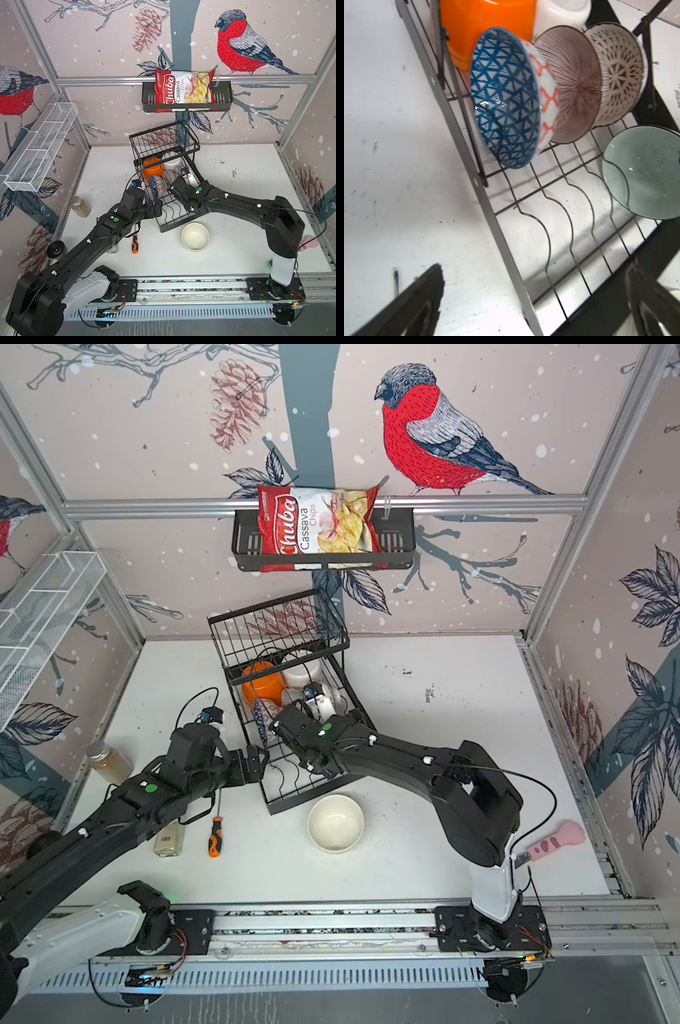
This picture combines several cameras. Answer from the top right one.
aligned with the bowls at pixel (571, 83) within 4 cm? (Y/N)
N
How far forward of the tool tip is the bowls at pixel (571, 83), along the tool axis in centimetres?
About 19.1 cm, forward only.
